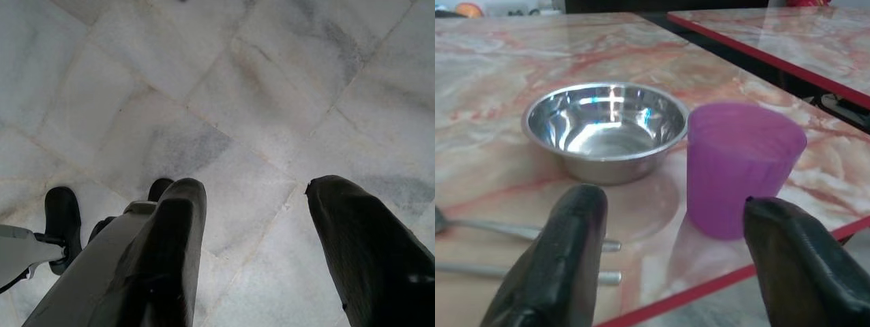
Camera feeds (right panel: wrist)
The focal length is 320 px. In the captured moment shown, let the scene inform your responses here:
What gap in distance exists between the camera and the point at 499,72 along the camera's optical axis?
48.3 centimetres

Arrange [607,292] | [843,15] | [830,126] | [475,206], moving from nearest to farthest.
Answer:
[607,292]
[475,206]
[830,126]
[843,15]

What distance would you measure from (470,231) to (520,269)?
193 millimetres

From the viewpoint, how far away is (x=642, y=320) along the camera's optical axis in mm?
188

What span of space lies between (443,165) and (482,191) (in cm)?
6.0

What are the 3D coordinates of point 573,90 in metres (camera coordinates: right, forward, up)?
(-0.081, 0.320, 0.075)

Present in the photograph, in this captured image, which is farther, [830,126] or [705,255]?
[830,126]

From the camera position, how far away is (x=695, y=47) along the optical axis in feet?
2.17

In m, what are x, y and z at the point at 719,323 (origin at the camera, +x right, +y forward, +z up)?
(0.197, 0.923, -0.472)

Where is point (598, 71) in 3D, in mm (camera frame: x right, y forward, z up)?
(-89, 512, 150)

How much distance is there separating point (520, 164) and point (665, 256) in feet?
0.54

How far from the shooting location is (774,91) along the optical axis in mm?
478

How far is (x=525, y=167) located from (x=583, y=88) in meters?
0.10

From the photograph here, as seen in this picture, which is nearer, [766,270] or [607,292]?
[766,270]

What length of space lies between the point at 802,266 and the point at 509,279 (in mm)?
61

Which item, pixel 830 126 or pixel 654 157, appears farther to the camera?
pixel 830 126

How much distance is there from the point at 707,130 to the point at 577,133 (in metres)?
0.14

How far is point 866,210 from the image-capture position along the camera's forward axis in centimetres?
26.9

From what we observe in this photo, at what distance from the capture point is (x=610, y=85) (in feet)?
1.08

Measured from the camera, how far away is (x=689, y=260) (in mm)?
216

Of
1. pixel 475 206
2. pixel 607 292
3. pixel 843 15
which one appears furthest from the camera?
pixel 843 15

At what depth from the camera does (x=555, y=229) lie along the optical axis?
71mm

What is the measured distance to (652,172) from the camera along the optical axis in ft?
0.96
